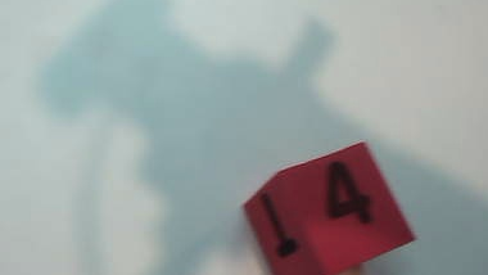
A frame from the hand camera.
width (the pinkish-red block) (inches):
3
